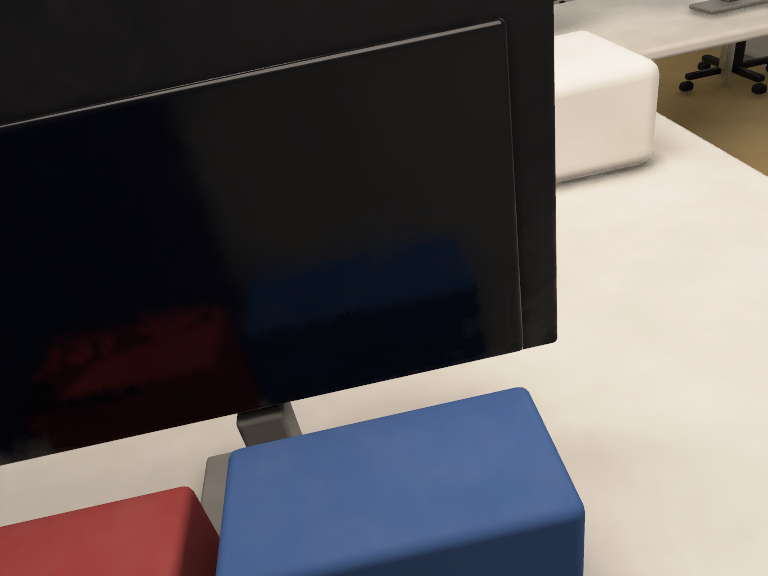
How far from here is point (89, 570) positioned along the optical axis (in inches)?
18.15

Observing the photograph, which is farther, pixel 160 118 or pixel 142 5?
pixel 160 118

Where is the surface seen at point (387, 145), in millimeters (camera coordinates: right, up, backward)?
(3, 109, -457)

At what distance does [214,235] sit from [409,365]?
8.82 inches

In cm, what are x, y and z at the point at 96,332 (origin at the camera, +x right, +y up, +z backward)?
(-24.8, -3.8, -51.4)

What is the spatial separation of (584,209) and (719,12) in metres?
1.408

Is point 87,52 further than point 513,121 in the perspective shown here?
No

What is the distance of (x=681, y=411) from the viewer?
0.697 metres

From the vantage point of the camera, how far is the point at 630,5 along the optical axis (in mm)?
2326

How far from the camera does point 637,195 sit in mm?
1122

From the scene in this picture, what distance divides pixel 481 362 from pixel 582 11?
2077mm

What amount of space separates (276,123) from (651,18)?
7.032ft

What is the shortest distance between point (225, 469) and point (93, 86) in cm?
47.1

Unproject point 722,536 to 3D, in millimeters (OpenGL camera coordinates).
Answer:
(323, -237, -570)

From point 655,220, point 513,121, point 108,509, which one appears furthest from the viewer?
point 655,220

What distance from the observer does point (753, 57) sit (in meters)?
3.753

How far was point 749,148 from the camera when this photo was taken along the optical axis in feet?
9.087

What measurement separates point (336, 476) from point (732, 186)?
982 mm

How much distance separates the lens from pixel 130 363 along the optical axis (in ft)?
1.760

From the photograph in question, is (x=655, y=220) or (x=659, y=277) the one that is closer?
(x=659, y=277)

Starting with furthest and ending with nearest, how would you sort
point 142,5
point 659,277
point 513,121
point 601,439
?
1. point 659,277
2. point 601,439
3. point 513,121
4. point 142,5

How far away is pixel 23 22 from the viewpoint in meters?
0.386

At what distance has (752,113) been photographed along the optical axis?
307.5 cm
